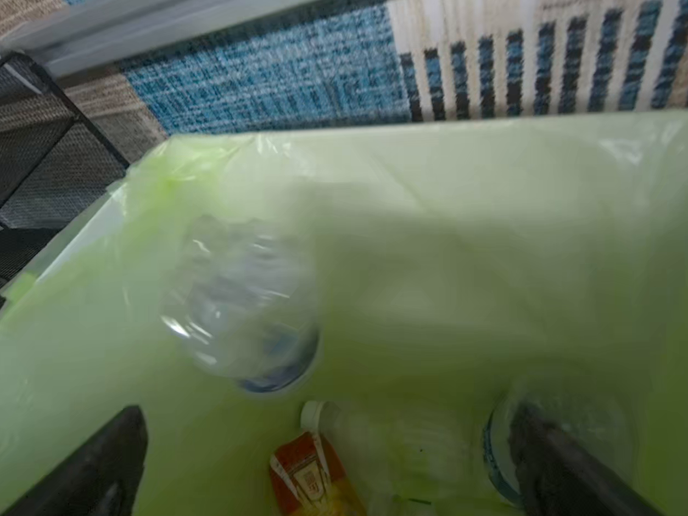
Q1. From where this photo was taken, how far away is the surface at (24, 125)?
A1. 11.7 inches

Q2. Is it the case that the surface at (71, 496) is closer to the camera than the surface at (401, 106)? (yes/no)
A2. yes

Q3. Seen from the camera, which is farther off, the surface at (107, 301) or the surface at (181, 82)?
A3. the surface at (181, 82)

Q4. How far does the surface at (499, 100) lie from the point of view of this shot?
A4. 9.0 inches

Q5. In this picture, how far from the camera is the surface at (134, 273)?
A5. 7.9 inches

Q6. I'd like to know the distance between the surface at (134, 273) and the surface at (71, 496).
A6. 5.9 inches

